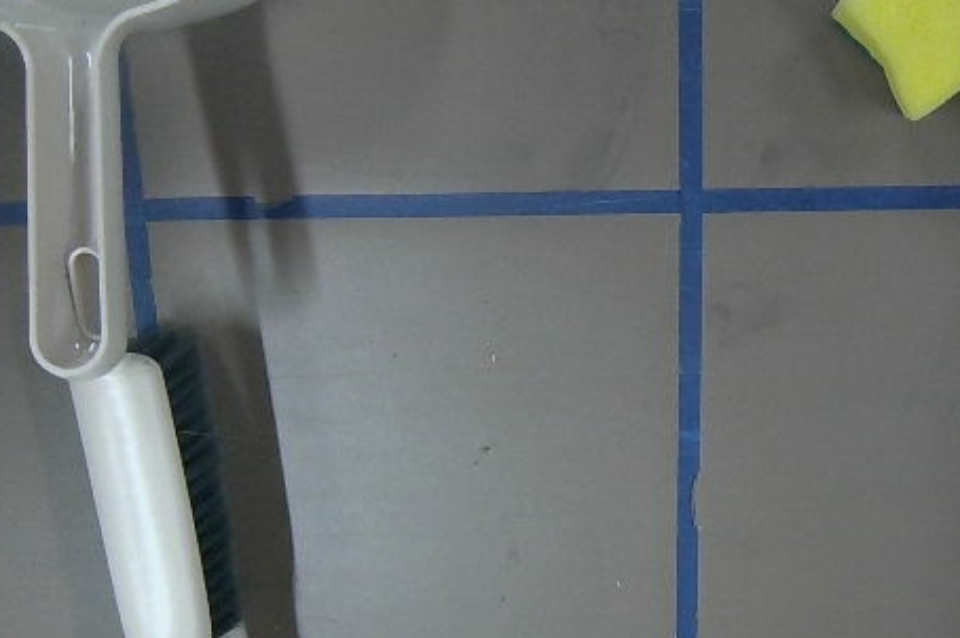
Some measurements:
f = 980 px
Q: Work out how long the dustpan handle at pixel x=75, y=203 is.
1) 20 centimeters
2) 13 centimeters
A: 2
